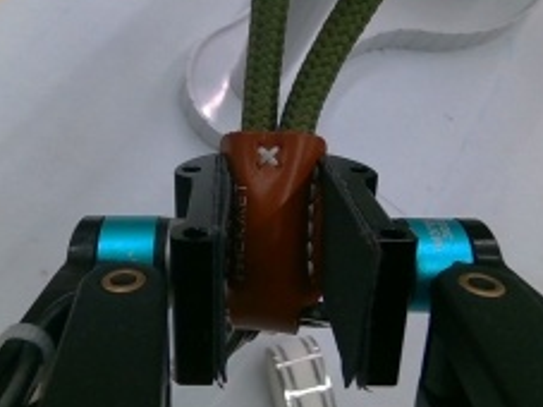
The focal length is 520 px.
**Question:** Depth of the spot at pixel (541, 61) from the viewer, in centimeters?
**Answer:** 27.4 cm

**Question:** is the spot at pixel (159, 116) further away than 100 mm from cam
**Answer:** yes

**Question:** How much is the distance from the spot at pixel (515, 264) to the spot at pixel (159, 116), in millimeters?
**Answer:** 168 mm

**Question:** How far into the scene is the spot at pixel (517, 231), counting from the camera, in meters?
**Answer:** 0.245 m

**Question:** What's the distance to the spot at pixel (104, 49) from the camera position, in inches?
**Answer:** 8.4 in

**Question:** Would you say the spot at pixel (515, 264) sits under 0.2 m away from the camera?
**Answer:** no

